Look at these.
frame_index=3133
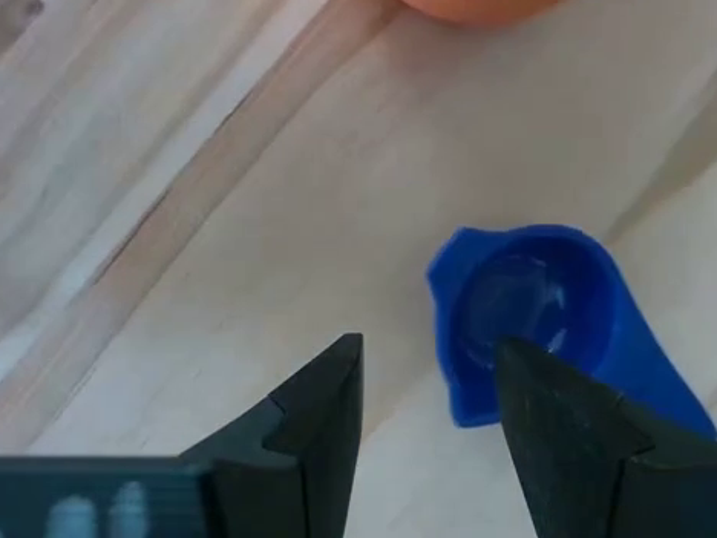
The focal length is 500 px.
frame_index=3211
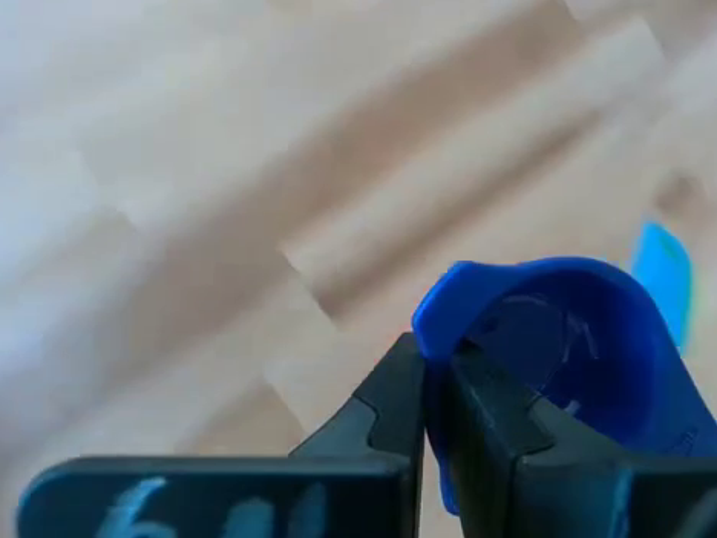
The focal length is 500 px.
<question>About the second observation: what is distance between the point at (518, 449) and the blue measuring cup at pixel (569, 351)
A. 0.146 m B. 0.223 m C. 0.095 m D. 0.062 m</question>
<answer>D</answer>
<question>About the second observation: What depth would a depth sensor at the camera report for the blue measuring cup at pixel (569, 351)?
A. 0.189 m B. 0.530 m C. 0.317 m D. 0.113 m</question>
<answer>D</answer>
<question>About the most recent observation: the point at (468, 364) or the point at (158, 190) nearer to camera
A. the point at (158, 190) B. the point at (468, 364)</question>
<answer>B</answer>
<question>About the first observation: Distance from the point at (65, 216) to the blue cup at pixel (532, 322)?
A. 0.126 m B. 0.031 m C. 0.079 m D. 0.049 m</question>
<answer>A</answer>
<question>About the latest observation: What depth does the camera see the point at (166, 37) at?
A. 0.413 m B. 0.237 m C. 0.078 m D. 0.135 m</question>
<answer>B</answer>
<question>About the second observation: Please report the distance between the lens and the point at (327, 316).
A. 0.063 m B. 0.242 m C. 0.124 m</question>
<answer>B</answer>
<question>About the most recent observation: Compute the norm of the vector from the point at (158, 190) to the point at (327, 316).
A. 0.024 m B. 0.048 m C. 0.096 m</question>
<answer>C</answer>
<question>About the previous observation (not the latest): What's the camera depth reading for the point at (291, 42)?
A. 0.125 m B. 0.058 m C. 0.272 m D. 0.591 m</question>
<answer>A</answer>
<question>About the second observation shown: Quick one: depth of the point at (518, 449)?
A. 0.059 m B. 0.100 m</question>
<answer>A</answer>
